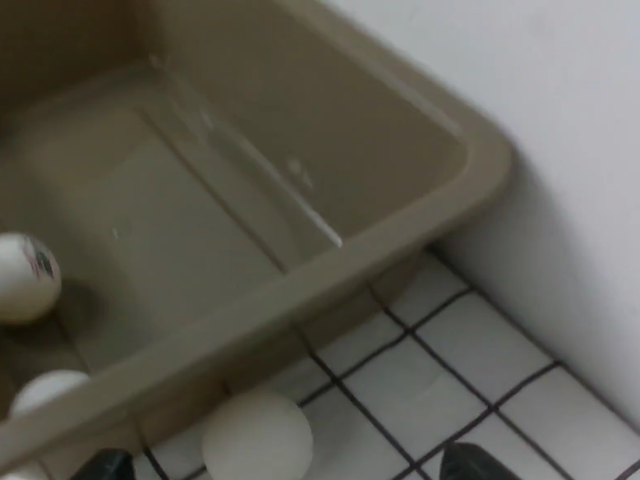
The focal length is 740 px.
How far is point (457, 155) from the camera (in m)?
0.267
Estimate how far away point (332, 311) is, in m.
0.288
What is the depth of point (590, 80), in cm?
22.1
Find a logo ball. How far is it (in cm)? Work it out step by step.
Location: (11, 278)
Opposite edges: (12, 233), (12, 325)
Span in pixels = 325 - 233 = 92 px
Real span ≈ 4.1 cm
Depth = focal length * real span / span in pixels = 740 * 4.1 / 92 = 33.0 cm
